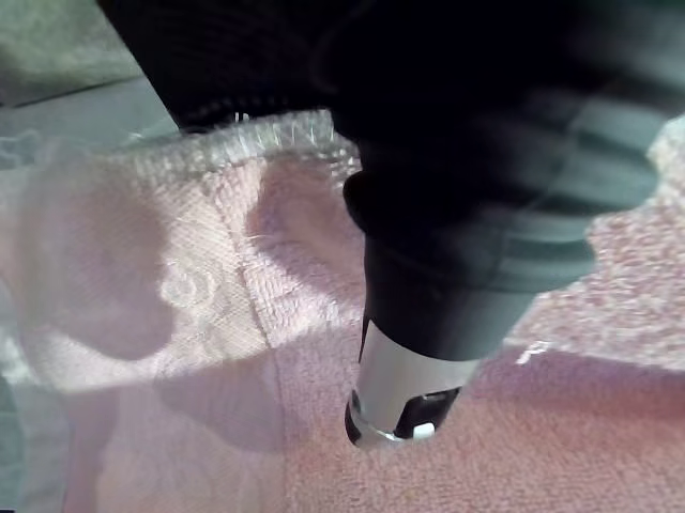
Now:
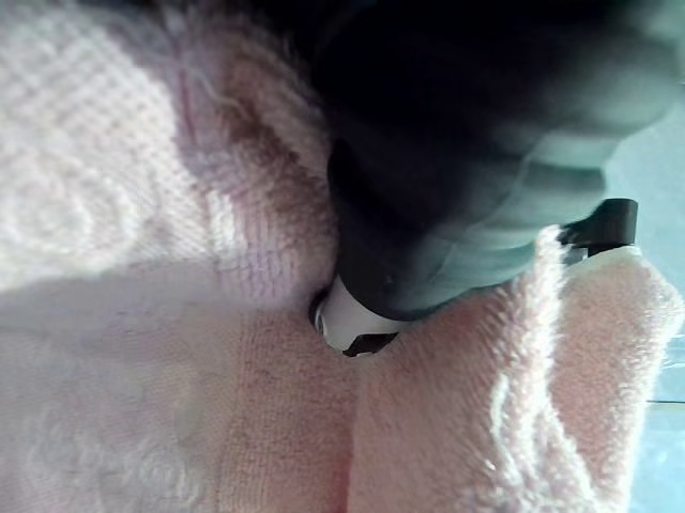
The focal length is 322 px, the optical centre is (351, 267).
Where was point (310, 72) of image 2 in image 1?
moved
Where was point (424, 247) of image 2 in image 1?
moved
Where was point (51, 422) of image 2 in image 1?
out of view
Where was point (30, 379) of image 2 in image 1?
out of view
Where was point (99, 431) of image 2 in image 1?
out of view
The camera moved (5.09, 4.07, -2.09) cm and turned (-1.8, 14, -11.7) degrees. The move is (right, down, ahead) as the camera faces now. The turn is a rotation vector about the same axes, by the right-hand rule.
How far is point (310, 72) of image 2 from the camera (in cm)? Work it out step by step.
In image 1: it moved, so can't triangulate
Estimated depth ≈ 6.3 cm
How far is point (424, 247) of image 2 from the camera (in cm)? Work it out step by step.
In image 1: it moved, so can't triangulate
Estimated depth ≈ 6.5 cm
